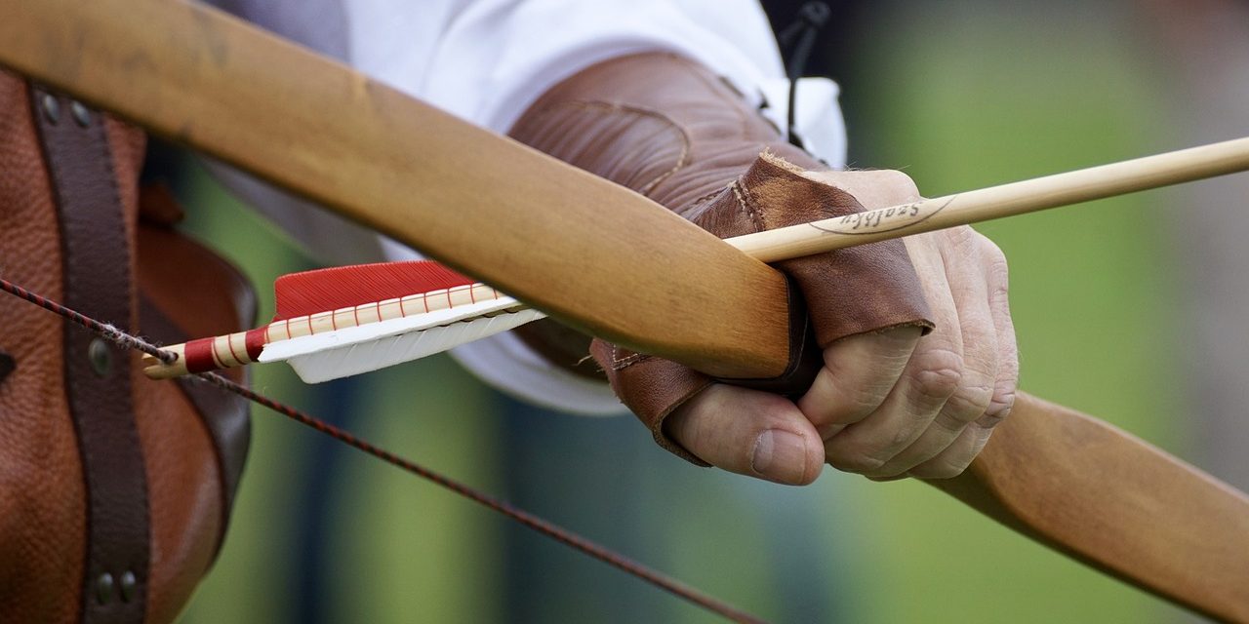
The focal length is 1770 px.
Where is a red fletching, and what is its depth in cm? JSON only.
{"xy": [359, 285], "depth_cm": 49.5}
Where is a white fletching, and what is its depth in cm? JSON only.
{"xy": [395, 339], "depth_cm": 49.3}
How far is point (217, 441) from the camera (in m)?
0.717
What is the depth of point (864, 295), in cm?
48.3
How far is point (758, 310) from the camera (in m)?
0.488
